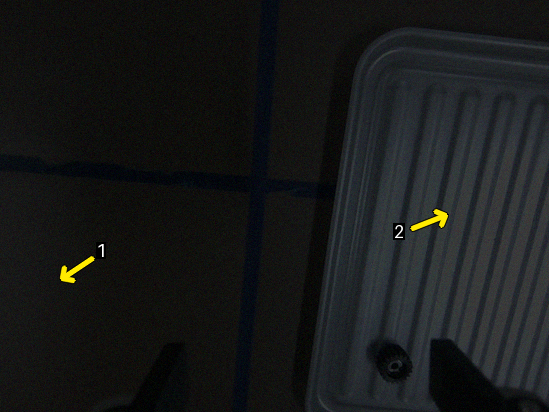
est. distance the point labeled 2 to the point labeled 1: 25 cm.
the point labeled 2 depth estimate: 24 cm.
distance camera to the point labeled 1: 26 cm.
